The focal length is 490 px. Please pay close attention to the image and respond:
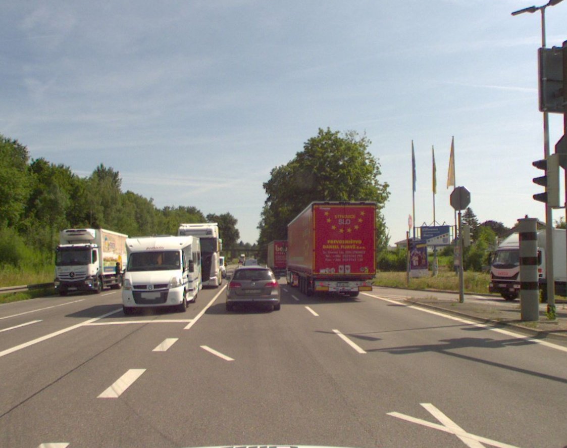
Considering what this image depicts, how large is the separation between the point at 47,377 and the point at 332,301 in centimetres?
1441

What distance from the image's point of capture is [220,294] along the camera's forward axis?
2487 cm

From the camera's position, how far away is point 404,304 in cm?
1882

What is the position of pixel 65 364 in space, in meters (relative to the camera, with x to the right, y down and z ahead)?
(-3.45, 2.19, 7.39)

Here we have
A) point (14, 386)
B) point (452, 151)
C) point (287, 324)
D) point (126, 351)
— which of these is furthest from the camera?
point (452, 151)

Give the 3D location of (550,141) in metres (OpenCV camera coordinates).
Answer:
(7.29, -2.19, 14.20)

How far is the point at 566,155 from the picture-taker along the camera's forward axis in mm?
11141

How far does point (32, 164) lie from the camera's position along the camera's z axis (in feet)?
212

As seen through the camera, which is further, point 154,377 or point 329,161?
point 329,161

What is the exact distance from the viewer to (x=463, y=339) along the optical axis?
33.2 feet

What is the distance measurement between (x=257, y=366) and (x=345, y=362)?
1367mm

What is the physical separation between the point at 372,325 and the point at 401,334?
1524 millimetres

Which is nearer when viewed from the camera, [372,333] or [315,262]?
[372,333]

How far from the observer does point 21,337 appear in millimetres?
11127

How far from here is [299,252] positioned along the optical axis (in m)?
25.5

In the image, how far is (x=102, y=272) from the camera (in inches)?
1176

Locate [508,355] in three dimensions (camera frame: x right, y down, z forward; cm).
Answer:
(374, 218, 830)

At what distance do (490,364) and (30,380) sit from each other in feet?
22.1

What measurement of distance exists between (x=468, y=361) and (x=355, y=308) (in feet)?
29.6

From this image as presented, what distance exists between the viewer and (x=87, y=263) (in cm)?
2812

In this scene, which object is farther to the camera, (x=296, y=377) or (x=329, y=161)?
(x=329, y=161)

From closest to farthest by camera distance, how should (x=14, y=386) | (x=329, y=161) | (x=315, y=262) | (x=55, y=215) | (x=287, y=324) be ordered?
(x=14, y=386)
(x=287, y=324)
(x=315, y=262)
(x=55, y=215)
(x=329, y=161)

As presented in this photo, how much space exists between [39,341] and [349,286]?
12.4 m
